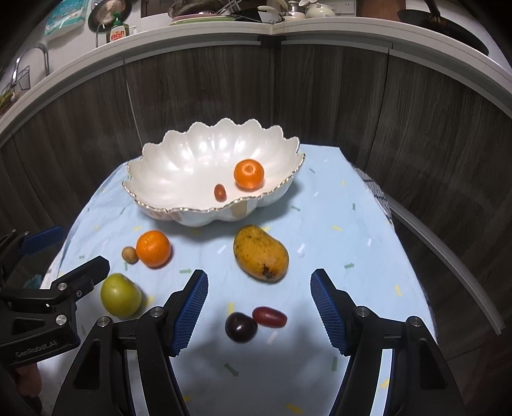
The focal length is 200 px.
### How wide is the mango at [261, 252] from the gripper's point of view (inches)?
1.8 inches

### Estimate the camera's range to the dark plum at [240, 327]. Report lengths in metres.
0.151 metres

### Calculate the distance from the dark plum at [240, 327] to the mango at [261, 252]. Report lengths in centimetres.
7.4 centimetres

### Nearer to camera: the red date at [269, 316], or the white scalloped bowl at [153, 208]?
the red date

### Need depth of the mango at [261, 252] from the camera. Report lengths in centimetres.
19.1 centimetres

